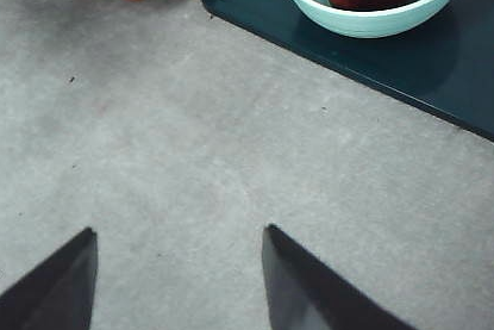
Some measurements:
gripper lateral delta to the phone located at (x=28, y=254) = Not in this picture
